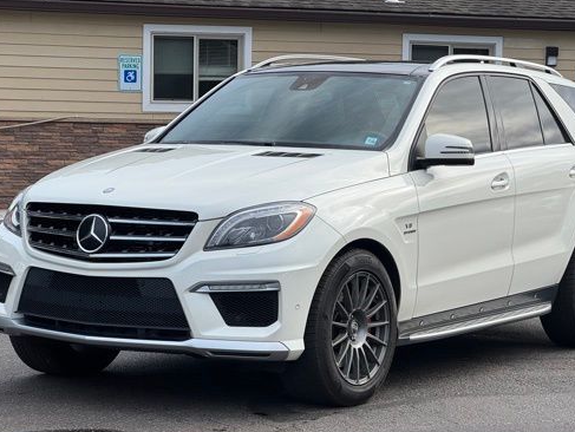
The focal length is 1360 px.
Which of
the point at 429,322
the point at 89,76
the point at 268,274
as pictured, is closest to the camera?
the point at 268,274

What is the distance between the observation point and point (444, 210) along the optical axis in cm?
750

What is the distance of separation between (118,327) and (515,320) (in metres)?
2.75

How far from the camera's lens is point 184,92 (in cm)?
2088

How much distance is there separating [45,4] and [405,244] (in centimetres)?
1372

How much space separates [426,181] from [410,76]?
2.74 ft

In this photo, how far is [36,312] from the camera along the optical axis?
6847 millimetres

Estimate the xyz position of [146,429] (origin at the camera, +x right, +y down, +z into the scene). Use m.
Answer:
(-0.66, 1.00, 6.44)

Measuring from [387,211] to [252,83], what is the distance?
173cm

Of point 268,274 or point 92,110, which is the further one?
point 92,110

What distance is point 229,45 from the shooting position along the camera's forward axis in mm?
21148

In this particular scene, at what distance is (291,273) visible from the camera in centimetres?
642

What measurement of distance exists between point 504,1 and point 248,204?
16.4 meters

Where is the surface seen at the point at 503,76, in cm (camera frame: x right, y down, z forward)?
(136, -88, 858)

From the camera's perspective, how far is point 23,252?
22.8 ft

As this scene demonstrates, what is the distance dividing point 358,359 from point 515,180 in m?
1.82

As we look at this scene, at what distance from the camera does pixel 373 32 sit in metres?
21.4

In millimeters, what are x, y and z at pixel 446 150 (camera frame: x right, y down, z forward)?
(853, -351, 7289)

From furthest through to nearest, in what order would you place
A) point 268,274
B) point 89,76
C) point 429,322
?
point 89,76
point 429,322
point 268,274

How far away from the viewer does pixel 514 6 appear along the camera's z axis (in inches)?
864

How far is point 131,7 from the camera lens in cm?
2016

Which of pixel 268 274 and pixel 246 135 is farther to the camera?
pixel 246 135

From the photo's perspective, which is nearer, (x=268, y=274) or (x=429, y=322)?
(x=268, y=274)
